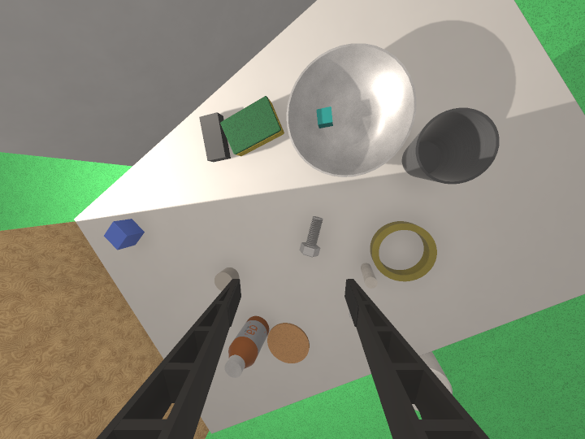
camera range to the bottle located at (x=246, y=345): 37.5 cm
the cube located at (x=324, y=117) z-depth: 34.6 cm
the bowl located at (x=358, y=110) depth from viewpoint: 35.7 cm
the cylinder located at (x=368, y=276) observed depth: 33.6 cm
